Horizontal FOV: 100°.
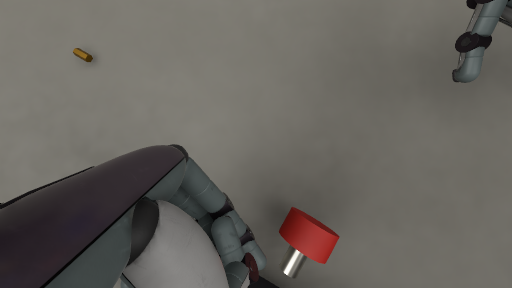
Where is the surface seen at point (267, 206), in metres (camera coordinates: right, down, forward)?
(0.014, 0.074, 0.253)

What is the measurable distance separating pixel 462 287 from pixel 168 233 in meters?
0.345

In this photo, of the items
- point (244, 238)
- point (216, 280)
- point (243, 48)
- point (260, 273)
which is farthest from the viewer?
point (243, 48)

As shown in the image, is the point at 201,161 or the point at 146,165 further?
the point at 201,161

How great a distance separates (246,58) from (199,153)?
13.0cm

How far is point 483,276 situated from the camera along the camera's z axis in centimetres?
24.7

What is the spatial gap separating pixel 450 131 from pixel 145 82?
37.6cm

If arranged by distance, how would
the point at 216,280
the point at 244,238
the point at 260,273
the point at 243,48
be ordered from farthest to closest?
the point at 243,48, the point at 260,273, the point at 244,238, the point at 216,280

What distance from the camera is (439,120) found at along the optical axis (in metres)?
0.261

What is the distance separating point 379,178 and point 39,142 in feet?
1.342

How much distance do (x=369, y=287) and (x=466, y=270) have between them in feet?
0.375

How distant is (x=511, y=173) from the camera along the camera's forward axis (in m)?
0.256

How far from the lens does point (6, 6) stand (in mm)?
271

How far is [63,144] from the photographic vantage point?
258 mm

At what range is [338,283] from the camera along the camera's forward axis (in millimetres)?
246

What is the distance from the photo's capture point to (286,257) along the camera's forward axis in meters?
0.192

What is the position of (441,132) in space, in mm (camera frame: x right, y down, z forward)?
(225, -14, 260)

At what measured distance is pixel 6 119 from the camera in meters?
0.260

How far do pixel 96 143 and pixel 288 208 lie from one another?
0.242m

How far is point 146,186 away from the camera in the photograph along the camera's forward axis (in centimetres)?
8.2

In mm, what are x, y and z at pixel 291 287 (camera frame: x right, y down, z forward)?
(41, 164, 246)

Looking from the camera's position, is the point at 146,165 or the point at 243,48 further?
the point at 243,48
